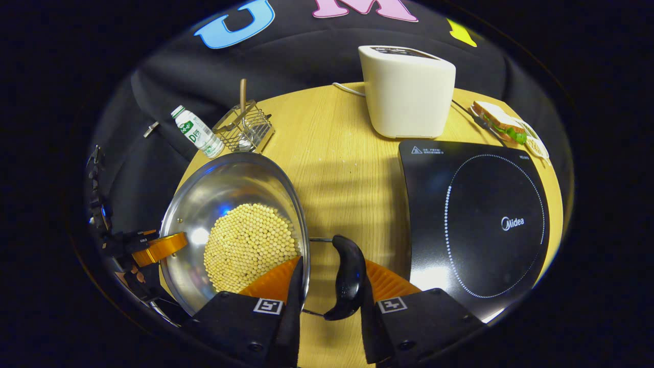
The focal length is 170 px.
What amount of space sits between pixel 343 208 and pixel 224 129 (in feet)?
0.860

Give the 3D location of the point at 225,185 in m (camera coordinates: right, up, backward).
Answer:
(-0.163, 0.006, -0.229)

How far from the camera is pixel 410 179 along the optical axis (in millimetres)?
162

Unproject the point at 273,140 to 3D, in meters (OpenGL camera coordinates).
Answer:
(-0.123, 0.121, -0.345)

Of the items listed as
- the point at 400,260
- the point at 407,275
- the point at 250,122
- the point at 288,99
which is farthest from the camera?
the point at 288,99

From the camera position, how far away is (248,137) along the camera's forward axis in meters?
0.275

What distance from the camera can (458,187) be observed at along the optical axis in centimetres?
14.0

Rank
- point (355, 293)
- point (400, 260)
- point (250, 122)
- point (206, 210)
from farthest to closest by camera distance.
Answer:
point (250, 122) > point (206, 210) > point (400, 260) > point (355, 293)

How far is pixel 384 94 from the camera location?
0.181 meters

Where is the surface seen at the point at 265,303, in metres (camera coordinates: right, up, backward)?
(-0.033, -0.068, -0.061)

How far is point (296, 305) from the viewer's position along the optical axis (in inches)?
2.72

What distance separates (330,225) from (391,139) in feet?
0.635

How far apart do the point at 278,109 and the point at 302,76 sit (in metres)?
0.236

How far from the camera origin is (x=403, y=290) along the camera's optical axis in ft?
0.249

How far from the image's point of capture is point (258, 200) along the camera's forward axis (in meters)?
0.229

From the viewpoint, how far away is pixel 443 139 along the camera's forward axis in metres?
0.235

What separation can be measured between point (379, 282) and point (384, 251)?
0.296 feet

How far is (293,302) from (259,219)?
0.166m

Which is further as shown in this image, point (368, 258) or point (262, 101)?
point (262, 101)

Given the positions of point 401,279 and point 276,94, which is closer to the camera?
point 401,279

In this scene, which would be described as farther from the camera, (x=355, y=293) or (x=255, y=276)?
(x=255, y=276)

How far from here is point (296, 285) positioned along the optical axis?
9.1cm

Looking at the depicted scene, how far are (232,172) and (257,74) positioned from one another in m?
0.529
